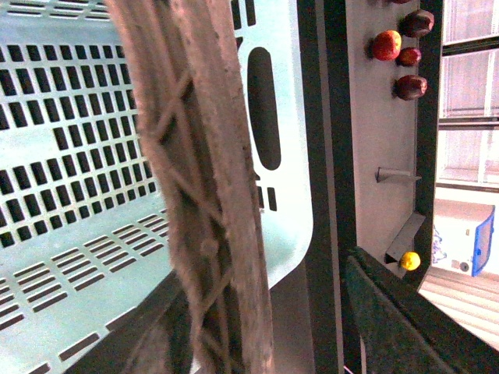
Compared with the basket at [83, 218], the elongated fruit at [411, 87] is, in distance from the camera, farther.
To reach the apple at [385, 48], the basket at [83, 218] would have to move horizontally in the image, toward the right.
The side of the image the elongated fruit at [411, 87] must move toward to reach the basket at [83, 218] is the left.
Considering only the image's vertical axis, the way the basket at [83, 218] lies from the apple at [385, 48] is down.
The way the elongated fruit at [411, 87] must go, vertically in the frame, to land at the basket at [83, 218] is down.
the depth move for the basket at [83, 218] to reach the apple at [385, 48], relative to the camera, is farther
